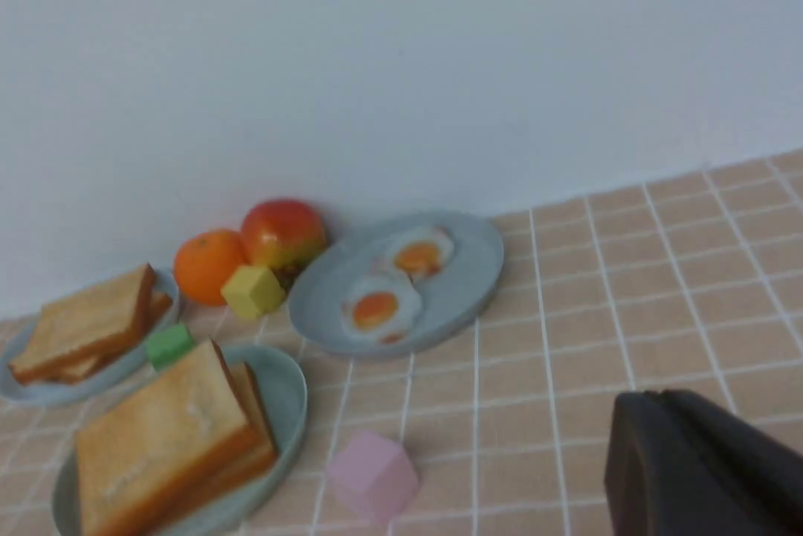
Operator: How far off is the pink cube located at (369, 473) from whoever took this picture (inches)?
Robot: 14.6 in
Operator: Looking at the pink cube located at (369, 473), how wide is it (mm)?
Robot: 47 mm
